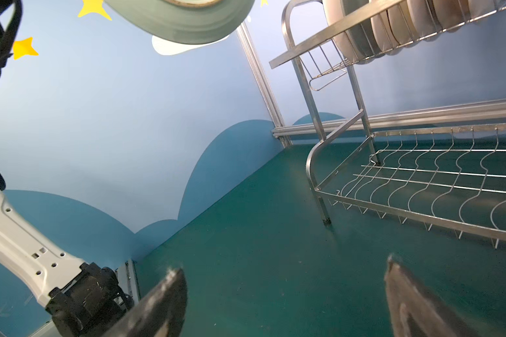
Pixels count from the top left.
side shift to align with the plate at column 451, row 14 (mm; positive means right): 167
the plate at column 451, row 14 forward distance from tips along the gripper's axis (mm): 190
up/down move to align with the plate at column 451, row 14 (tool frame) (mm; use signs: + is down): -109
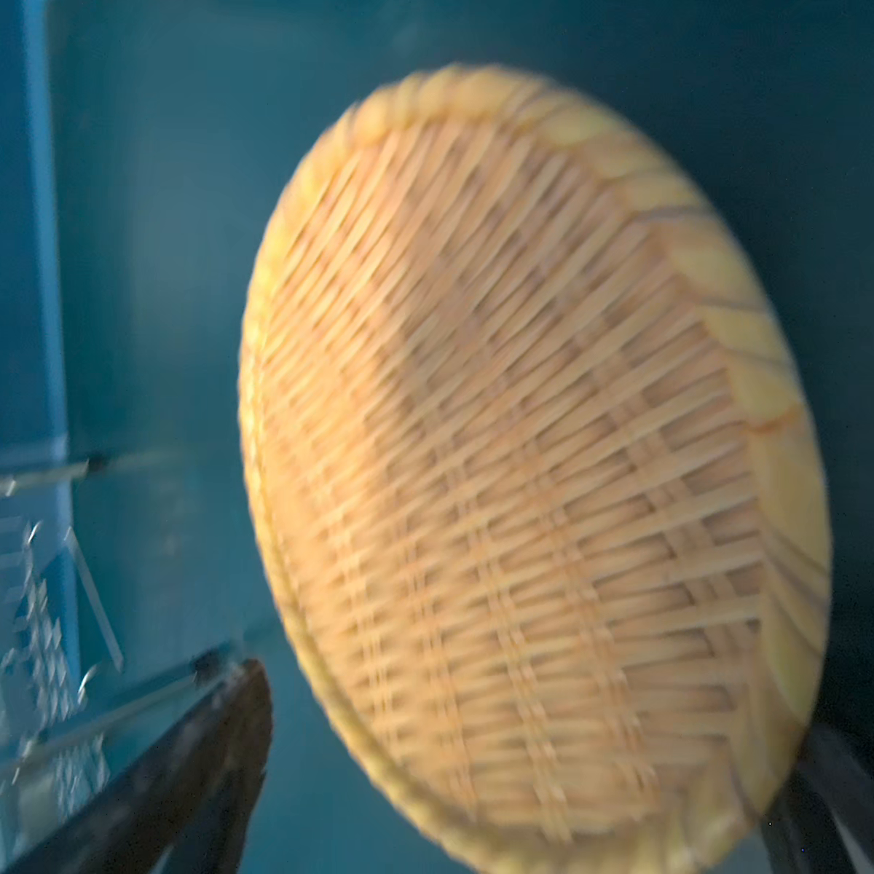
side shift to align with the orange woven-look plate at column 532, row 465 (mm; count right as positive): 9
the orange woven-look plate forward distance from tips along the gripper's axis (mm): 28
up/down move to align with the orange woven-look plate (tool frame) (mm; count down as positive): -31
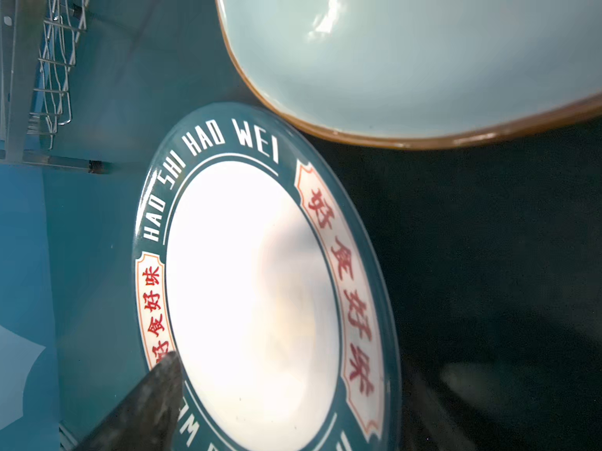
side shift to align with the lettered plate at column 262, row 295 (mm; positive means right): -8
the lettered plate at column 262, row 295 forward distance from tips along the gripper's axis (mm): 38
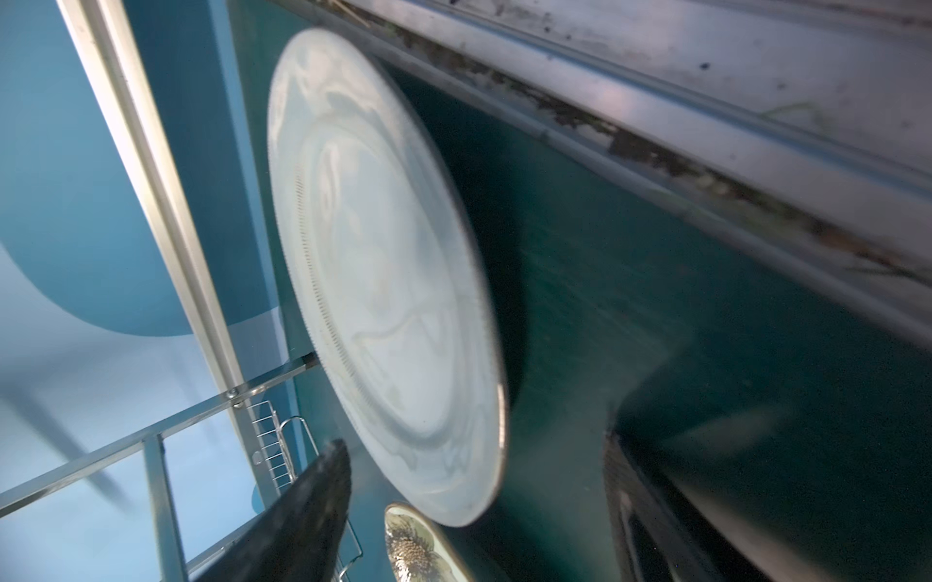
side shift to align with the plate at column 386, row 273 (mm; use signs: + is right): -39
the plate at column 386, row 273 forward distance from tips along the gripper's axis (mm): 76
